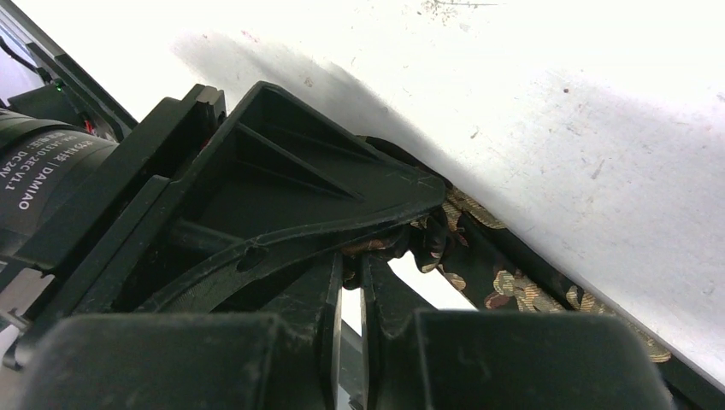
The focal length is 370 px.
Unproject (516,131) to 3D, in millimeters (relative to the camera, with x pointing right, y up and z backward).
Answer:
(50, 23, -117)

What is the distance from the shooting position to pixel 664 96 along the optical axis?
87 millimetres

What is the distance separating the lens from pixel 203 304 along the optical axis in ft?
0.316

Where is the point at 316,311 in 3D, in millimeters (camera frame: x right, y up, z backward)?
(-9, -23, -78)

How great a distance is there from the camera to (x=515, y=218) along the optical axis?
0.136 m

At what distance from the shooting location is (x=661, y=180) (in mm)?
98

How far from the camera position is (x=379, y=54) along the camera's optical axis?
0.135 m

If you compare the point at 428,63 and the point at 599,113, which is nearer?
the point at 599,113

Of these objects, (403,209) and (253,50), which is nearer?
(403,209)

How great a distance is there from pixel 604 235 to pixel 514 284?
1.45 inches

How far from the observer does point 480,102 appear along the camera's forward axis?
11.9 centimetres

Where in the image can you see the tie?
(513, 290)

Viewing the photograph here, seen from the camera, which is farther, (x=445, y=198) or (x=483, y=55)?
(x=445, y=198)

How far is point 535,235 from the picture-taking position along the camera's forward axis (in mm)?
134

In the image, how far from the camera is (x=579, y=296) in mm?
131

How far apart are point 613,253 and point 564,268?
1.9 cm

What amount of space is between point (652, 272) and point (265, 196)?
4.90 inches

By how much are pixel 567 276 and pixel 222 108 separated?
0.140 meters
